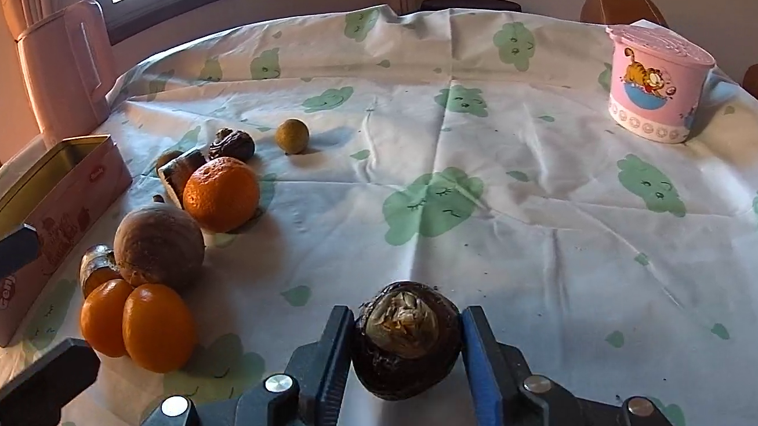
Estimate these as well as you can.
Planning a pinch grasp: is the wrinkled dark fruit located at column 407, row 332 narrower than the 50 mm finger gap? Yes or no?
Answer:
yes
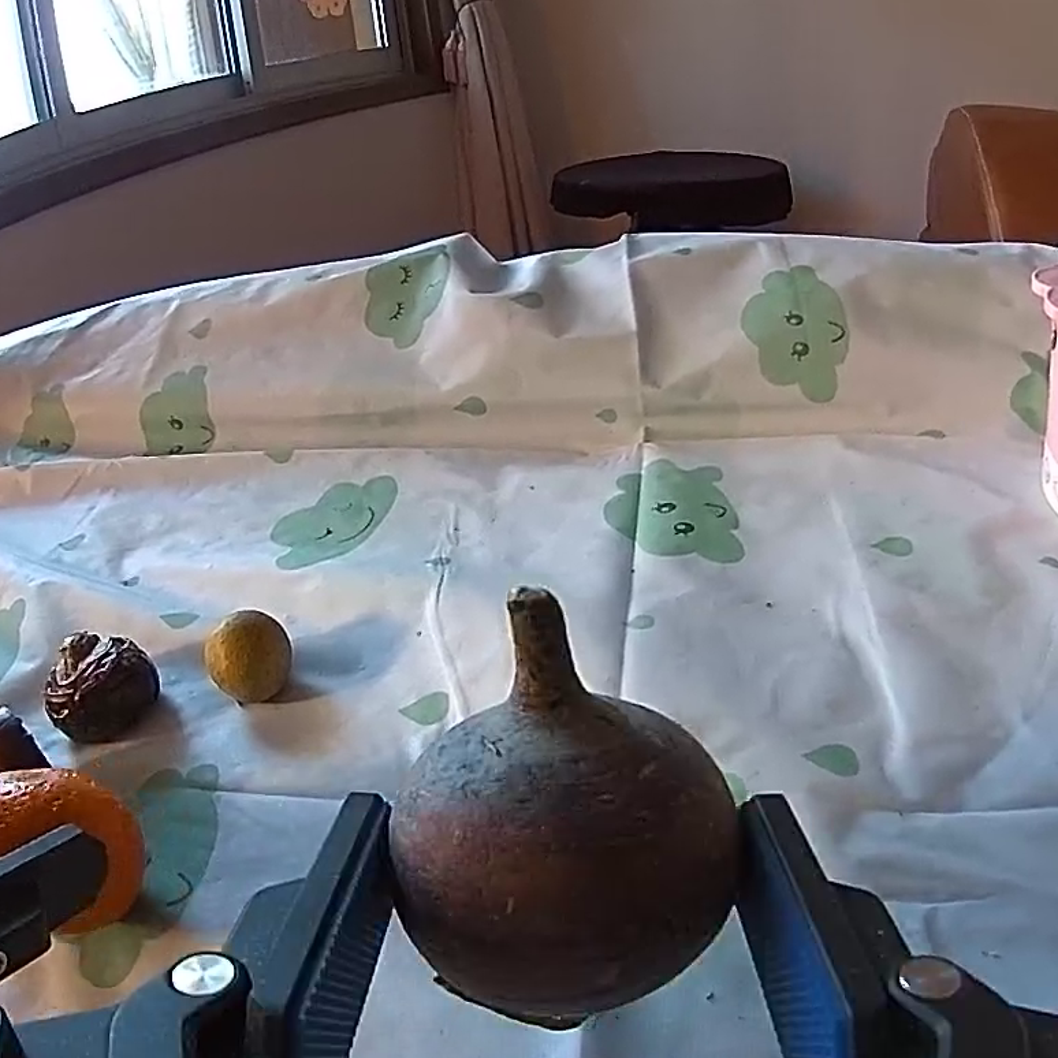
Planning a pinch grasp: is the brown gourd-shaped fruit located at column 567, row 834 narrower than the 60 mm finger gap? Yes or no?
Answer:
yes
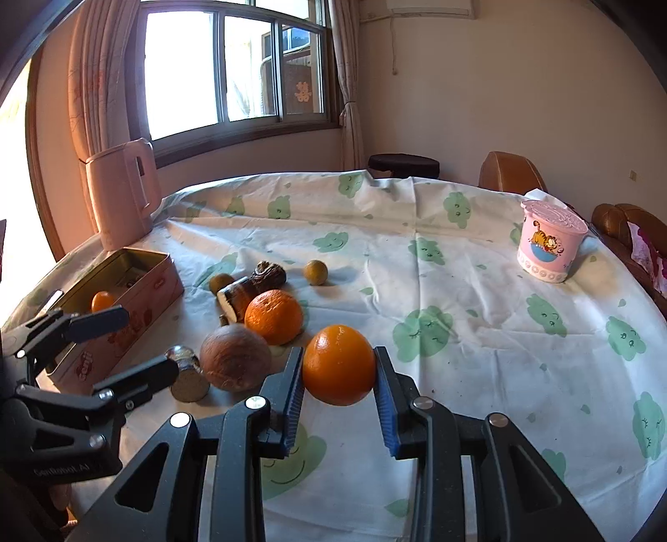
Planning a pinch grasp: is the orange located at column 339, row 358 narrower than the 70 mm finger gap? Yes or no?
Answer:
yes
